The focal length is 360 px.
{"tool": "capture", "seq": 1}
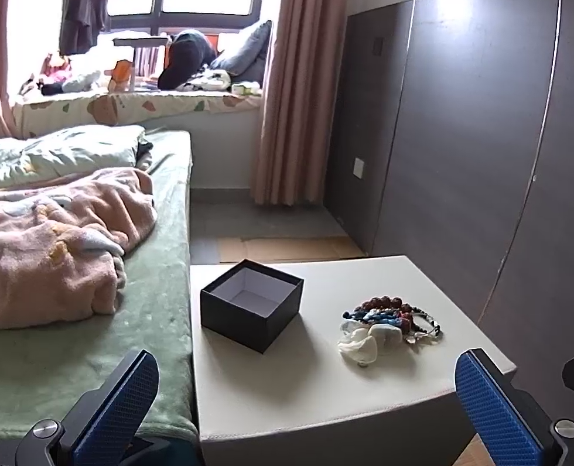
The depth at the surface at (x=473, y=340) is 49.0 centimetres.
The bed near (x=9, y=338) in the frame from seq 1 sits 38.5 centimetres from the camera.
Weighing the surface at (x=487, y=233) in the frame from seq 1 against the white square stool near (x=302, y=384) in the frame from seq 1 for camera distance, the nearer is the white square stool near (x=302, y=384) in the frame from seq 1.
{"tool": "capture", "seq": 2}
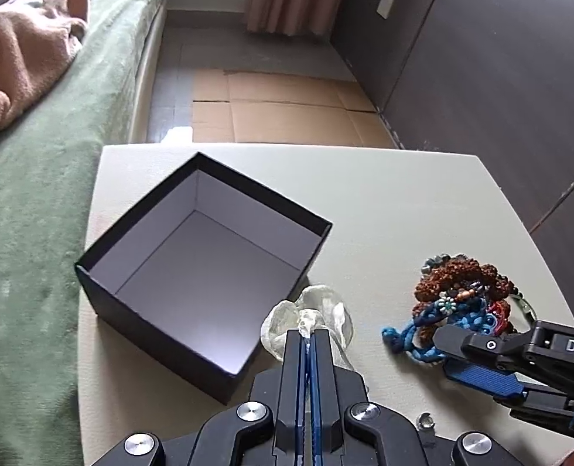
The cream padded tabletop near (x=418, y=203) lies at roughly 34.1 centimetres from the camera.
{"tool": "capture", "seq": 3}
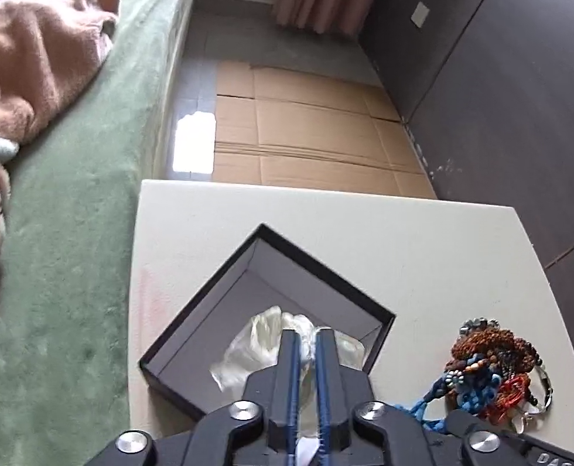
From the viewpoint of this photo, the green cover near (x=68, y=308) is 21.5 centimetres away.
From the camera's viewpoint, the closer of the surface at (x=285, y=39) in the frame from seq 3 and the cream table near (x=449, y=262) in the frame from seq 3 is the cream table near (x=449, y=262) in the frame from seq 3.
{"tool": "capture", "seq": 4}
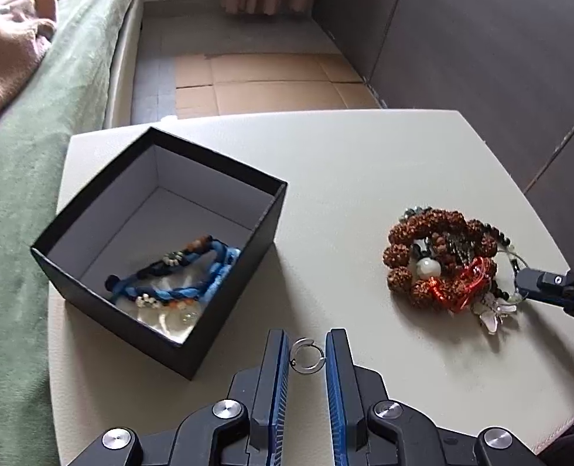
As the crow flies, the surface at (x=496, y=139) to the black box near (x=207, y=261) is 78.0 centimetres.
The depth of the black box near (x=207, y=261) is 21.8 centimetres.
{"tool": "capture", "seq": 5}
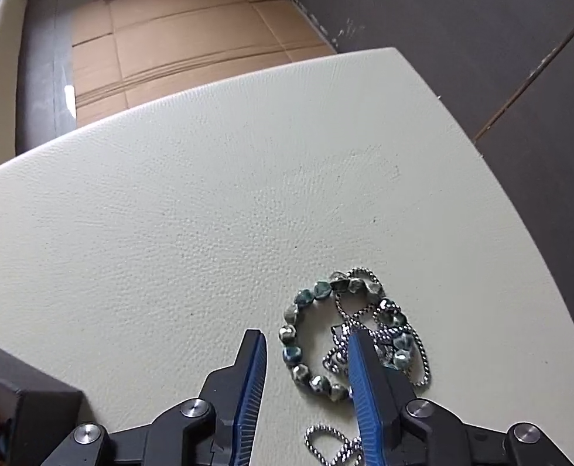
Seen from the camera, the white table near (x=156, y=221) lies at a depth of 17.7 centimetres.
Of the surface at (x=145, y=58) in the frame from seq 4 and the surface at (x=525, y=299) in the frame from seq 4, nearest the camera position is the surface at (x=525, y=299) in the frame from seq 4.
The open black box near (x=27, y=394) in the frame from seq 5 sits 8.8 centimetres from the camera.
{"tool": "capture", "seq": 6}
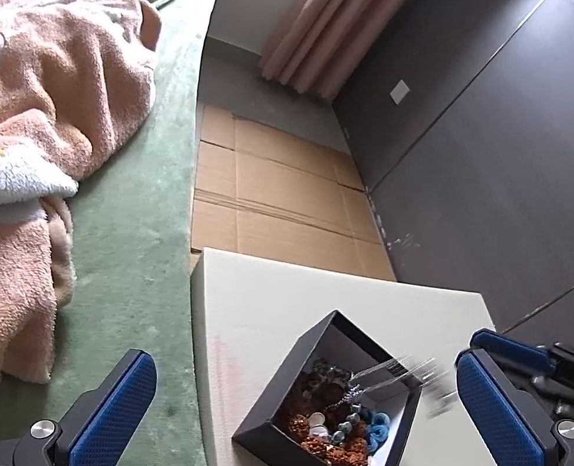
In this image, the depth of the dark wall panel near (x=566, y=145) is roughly 70.2 centimetres.
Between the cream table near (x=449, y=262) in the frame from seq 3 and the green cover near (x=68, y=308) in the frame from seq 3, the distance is 33.5 centimetres.
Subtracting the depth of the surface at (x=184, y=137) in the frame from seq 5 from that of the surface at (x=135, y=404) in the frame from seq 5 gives -5.7 centimetres.
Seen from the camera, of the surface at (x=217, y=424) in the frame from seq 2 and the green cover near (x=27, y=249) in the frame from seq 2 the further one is the green cover near (x=27, y=249) in the frame from seq 2.
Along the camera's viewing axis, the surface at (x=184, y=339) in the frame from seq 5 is 15.7 centimetres out.
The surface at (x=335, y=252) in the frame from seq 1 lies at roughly 172.1 centimetres from the camera.
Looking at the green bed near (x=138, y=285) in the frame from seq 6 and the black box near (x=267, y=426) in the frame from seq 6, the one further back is the green bed.
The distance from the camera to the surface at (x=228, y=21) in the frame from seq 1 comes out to 251.2 centimetres.
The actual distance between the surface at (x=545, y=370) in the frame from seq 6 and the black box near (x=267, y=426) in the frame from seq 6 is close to 16.1 centimetres.
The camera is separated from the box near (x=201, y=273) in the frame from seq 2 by 24.4 centimetres.
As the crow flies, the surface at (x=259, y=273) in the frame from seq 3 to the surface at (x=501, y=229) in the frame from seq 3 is 30.3 centimetres.
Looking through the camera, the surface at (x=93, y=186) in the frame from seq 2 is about 28.0 centimetres away.
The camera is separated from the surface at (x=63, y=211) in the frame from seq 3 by 25.4 centimetres.
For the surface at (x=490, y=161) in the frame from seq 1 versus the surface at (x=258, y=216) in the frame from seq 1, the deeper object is the surface at (x=258, y=216) in the frame from seq 1.
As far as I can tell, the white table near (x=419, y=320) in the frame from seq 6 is 41.3 centimetres from the camera.
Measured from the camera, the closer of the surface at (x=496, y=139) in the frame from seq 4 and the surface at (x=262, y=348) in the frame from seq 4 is the surface at (x=262, y=348) in the frame from seq 4.
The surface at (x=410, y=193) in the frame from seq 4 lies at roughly 30.4 centimetres from the camera.
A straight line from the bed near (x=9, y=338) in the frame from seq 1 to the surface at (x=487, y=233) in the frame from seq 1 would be 112.2 centimetres long.
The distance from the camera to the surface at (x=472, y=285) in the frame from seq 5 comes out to 18.8 centimetres.
